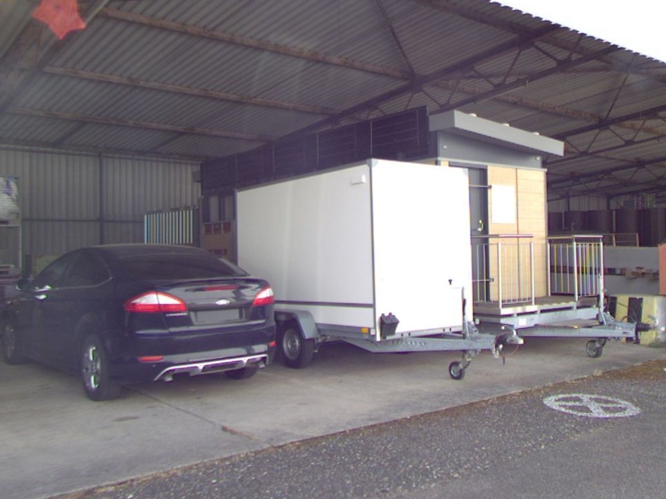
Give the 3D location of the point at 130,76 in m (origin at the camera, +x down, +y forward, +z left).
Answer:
(-3.29, 13.44, 4.00)

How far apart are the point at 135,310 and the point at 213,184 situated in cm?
903

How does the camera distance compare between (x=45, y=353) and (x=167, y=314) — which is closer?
(x=167, y=314)

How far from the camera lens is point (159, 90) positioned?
14492 mm

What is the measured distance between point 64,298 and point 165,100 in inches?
344

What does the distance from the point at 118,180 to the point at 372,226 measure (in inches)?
529

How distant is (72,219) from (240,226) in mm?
10206

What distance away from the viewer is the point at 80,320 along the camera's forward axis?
6824 millimetres

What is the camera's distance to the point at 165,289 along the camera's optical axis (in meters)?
6.28

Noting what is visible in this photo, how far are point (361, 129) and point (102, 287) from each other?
17.2 ft

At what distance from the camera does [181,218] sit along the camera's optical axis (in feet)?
56.4

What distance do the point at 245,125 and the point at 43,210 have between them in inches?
224

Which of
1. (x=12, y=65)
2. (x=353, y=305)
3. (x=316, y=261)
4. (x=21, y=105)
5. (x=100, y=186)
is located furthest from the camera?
(x=100, y=186)

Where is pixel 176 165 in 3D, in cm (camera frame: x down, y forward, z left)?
(-241, 2021, 465)

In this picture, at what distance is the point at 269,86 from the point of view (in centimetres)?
1473

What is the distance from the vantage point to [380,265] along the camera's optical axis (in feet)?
24.4

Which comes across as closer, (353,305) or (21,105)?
(353,305)

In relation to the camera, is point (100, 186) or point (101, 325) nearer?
point (101, 325)

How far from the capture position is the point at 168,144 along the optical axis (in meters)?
19.1

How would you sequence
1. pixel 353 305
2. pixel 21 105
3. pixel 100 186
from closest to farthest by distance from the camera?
pixel 353 305, pixel 21 105, pixel 100 186

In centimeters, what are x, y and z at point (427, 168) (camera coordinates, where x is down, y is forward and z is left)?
(-92, 794, -110)

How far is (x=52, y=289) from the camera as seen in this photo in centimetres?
775

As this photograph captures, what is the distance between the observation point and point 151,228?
18.6m
